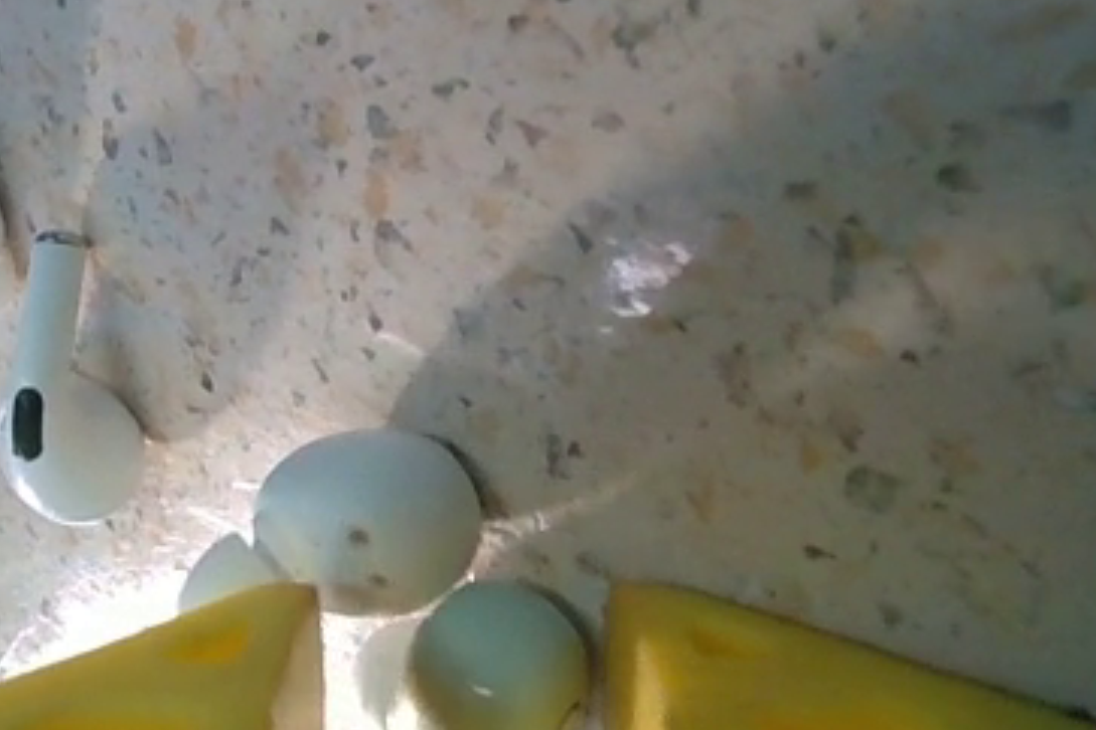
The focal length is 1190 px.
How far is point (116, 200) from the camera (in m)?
0.13
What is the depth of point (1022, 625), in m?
0.07
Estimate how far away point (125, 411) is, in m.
0.14
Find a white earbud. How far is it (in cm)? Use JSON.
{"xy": [366, 517], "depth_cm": 9.5}
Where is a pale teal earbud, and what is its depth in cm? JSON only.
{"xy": [490, 701], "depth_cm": 9.0}
